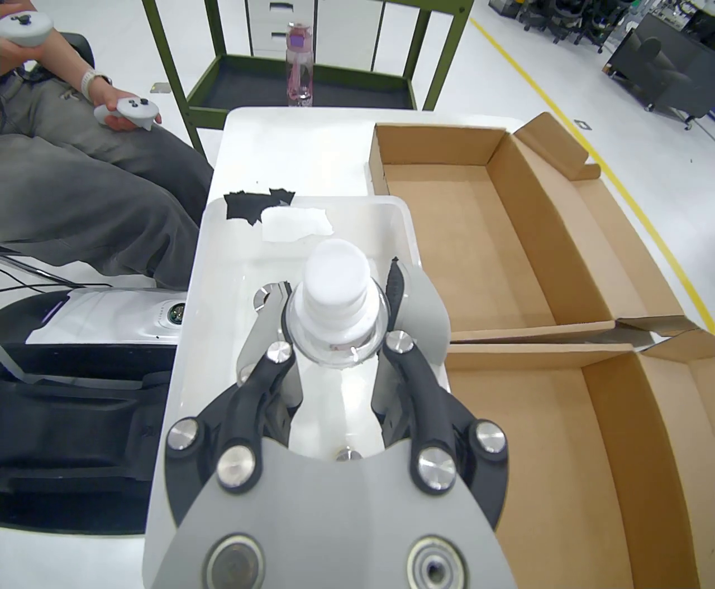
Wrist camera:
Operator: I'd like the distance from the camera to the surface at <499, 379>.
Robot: 28.7 cm
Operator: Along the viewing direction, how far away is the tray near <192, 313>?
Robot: 20.3 cm
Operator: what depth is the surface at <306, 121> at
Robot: 48.0 cm
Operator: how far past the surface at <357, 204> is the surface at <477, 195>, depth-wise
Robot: 14.7 cm
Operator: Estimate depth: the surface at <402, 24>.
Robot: 239.0 cm
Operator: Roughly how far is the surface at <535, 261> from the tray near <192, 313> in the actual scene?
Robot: 40.6 cm
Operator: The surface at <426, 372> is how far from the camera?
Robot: 8.0 cm
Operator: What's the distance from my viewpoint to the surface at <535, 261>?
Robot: 35.3 cm
